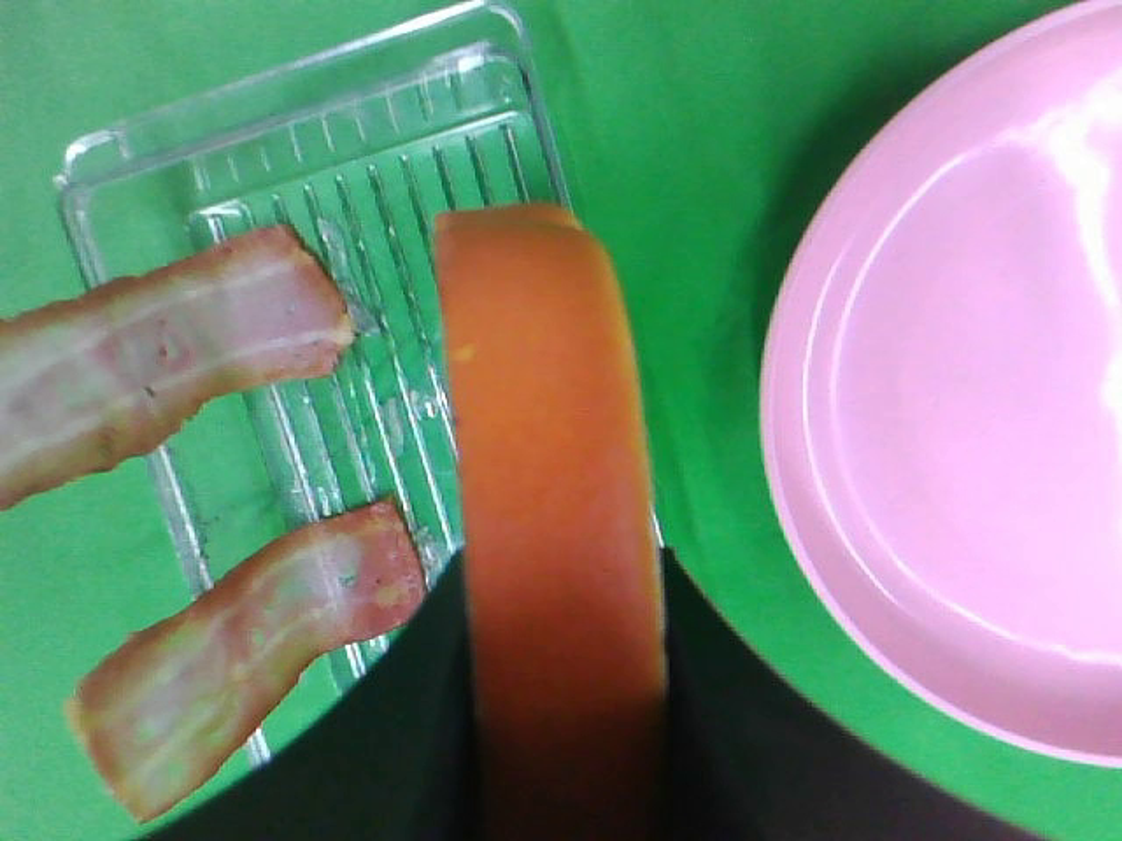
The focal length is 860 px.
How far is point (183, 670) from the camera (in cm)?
23.6
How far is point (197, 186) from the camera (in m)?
0.278
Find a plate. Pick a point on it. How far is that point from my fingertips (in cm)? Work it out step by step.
Where the fingertips would meet: pixel (557, 609), depth ≈ 12.1 cm
Plate: pixel (940, 395), depth ≈ 25.7 cm
Ahead = object depth - fingertip depth = 25.7 - 12.1 = 13.6 cm
Right of the fingertips ≈ 11.3 cm
Down from the fingertips ≈ -2.8 cm
Total distance = √(ahead² + right² + down²) = √(13.6² + 11.3² + (-2.8)²) = 17.9 cm
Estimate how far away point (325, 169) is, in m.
0.272
